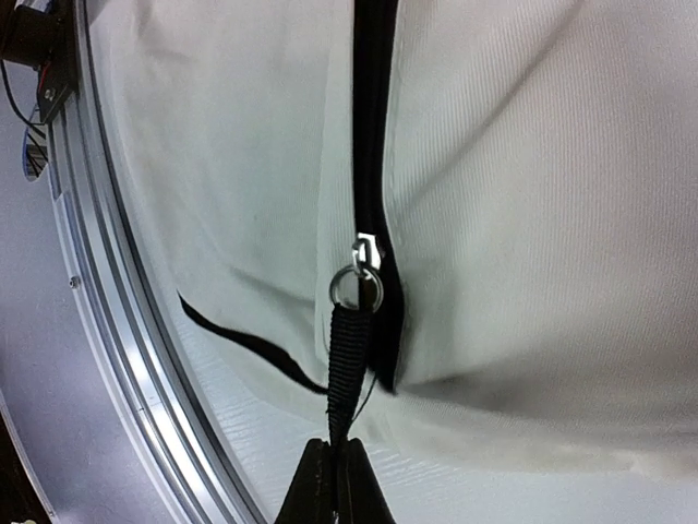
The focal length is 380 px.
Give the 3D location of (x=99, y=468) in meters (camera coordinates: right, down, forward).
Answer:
(-0.256, 0.218, 0.301)

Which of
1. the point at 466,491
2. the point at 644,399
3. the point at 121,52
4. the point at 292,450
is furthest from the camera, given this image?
the point at 121,52

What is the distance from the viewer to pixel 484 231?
149mm

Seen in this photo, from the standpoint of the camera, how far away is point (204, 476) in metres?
0.236

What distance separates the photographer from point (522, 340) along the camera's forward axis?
0.148 metres

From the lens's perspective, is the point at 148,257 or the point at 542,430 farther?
the point at 148,257

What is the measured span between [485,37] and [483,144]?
0.045 meters

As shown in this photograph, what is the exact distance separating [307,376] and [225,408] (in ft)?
0.262

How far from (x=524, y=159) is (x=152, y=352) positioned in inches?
10.22

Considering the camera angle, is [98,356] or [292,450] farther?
[98,356]

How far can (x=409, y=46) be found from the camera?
14.2cm

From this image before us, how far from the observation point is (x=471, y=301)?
0.159 m

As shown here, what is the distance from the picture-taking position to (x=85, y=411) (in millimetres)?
293

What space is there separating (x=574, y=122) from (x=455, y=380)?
12.7cm

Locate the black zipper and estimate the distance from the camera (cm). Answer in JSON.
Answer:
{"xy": [376, 131], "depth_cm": 15.7}

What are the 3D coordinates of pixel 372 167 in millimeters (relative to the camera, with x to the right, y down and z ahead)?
(14, -42, 160)

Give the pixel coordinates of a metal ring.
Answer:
[357, 288]

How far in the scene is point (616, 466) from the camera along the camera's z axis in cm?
14.0

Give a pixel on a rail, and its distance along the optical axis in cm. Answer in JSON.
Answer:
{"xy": [110, 329], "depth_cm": 25.9}

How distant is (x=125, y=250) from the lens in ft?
0.830
